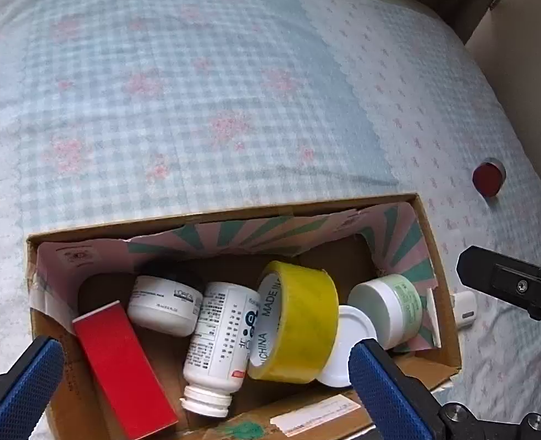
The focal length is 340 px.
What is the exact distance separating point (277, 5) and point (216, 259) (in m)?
0.42

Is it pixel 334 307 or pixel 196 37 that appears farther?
pixel 196 37

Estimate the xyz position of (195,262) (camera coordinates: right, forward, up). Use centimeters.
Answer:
(-6.6, 29.3, -3.7)

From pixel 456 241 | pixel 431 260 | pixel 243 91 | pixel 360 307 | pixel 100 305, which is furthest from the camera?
pixel 456 241

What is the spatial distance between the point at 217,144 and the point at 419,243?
221mm

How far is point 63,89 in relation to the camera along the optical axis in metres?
0.31

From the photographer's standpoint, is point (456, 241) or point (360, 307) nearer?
point (360, 307)

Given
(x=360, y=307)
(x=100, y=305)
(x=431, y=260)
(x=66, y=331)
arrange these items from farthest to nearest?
1. (x=360, y=307)
2. (x=431, y=260)
3. (x=100, y=305)
4. (x=66, y=331)

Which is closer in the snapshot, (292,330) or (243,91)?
(292,330)

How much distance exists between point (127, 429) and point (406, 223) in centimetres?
29.2

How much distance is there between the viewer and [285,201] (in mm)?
351

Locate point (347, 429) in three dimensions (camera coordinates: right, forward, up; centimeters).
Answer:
(6.0, 19.9, -14.1)

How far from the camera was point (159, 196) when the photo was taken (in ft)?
1.01

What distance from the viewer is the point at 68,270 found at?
22.0 cm

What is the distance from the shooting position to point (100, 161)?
298 mm

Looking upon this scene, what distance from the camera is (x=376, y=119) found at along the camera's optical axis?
0.44 meters

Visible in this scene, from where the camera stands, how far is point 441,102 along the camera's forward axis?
520 mm

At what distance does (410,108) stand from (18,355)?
0.58 m

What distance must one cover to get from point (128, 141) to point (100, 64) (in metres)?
0.12

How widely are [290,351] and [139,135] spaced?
25.1 centimetres

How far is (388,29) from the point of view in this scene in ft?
1.81

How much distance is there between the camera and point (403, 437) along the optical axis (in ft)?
0.24

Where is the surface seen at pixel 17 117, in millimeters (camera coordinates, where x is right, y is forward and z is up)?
(-267, 282, 120)
